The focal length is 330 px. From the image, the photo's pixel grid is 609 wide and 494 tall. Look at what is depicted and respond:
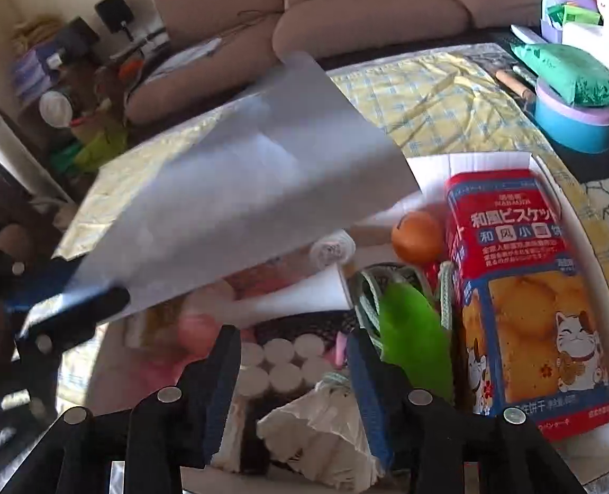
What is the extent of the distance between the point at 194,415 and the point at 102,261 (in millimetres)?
90

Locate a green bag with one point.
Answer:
(575,73)

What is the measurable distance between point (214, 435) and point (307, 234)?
3.17 inches

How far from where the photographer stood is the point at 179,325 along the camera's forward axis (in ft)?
0.709

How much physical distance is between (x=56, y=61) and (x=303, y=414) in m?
2.006

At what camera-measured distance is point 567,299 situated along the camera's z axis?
0.114 metres

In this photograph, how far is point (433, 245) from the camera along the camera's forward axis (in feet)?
0.692

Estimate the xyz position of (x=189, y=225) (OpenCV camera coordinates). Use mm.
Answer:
(-45, -8, 123)

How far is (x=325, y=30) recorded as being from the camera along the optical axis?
837 mm

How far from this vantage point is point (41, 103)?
1207 millimetres

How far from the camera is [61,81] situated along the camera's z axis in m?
1.203

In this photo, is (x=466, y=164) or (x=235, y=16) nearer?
(x=466, y=164)

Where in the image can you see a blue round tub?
[575,126]

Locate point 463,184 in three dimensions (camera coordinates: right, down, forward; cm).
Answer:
(9.6, -3.8, 17.8)

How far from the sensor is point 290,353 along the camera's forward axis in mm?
202

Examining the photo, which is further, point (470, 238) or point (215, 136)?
point (470, 238)

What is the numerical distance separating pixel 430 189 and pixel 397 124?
172mm

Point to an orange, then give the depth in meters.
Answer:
[416,237], 0.214 meters

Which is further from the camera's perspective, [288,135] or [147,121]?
[147,121]

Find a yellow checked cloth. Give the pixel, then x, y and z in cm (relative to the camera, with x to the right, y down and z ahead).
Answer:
(432,105), at (16.0, -17.5, 35.5)

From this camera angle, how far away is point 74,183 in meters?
1.240
